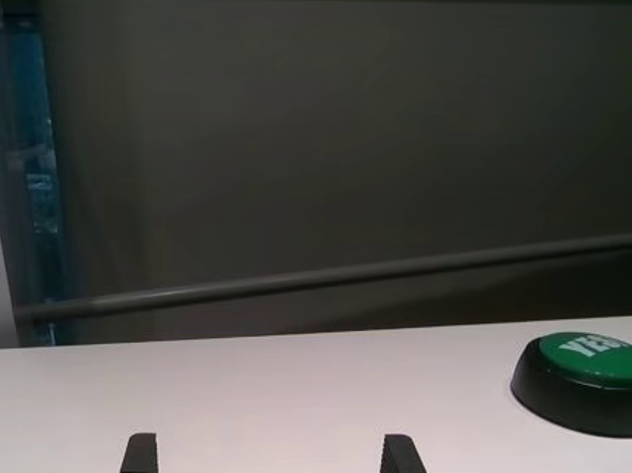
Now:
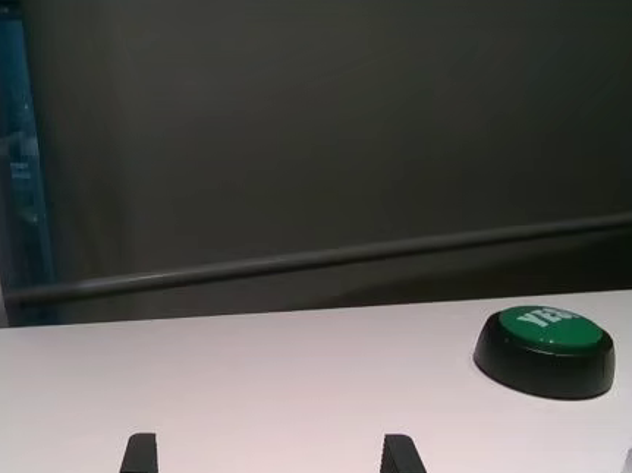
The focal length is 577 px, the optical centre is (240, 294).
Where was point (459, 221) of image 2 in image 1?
[486, 238]
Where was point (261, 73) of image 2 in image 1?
[283, 86]
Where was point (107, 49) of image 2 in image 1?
[127, 61]
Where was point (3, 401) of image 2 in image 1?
[9, 425]
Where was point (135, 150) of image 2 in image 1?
[154, 163]
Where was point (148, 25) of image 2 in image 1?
[169, 38]
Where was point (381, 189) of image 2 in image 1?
[406, 205]
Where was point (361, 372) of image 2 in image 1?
[388, 400]
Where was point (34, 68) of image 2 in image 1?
[53, 80]
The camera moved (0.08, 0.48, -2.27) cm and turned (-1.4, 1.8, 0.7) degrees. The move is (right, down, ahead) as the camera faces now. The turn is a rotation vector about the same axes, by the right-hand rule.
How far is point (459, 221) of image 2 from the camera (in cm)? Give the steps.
In image 1: (486, 238)
Lens distortion: small
Corrected for the turn = (486, 238) rotated by (1.4, -1.8, -0.7) degrees = (465, 222)
Disparity in x = 465 − 459 = 6 px, too small to triangulate
Depth ≈ 100.1 cm
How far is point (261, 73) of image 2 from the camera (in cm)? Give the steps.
In image 1: (283, 86)
Lens distortion: small
Corrected for the turn = (283, 86) rotated by (1.4, -1.8, -0.7) degrees = (262, 70)
Disparity in y = 70 − 73 = -3 px, too small to triangulate
Depth ≈ 84.6 cm
